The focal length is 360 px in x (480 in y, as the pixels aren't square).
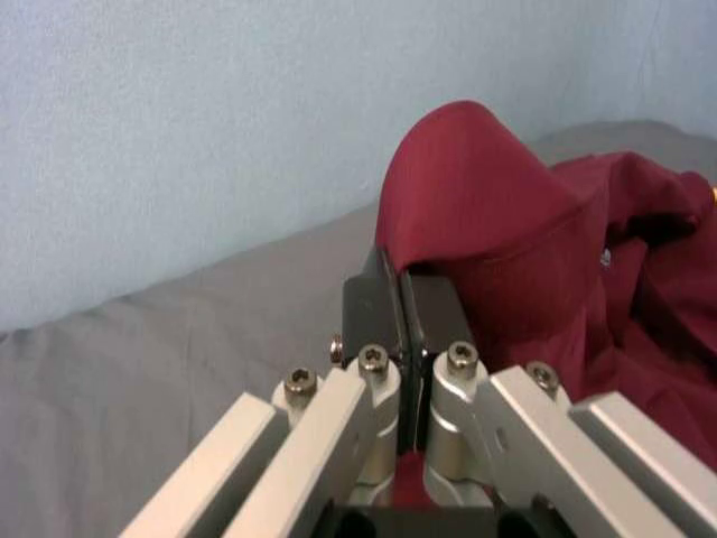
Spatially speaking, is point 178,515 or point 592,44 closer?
point 178,515

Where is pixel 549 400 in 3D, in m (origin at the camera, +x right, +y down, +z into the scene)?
(0.040, 0.020, 0.074)

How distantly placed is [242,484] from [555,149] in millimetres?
612

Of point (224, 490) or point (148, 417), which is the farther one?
point (148, 417)

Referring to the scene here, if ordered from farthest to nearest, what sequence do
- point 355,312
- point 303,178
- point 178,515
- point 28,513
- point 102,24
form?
point 303,178, point 102,24, point 28,513, point 355,312, point 178,515

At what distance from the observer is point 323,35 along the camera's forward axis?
1.410 feet

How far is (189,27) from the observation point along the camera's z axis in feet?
1.263

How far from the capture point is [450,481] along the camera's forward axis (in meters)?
0.101

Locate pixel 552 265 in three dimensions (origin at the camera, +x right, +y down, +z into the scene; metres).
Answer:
(0.074, -0.001, 0.135)

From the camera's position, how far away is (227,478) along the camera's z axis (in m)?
0.066

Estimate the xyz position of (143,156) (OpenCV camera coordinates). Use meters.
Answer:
(-0.248, -0.100, 0.422)

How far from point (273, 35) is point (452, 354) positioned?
405 mm

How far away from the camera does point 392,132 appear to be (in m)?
0.513

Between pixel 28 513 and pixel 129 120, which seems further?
pixel 129 120

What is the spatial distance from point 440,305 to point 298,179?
1.344 ft

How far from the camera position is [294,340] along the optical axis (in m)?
0.325

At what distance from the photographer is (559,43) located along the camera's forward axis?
0.535 metres

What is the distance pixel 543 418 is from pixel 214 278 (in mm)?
397

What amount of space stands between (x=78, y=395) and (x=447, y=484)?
35.0cm

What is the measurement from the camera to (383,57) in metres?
0.463

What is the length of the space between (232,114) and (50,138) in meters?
0.189

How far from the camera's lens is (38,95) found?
36.8 centimetres

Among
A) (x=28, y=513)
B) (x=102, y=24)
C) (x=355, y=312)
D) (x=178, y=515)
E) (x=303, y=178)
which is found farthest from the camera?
(x=303, y=178)
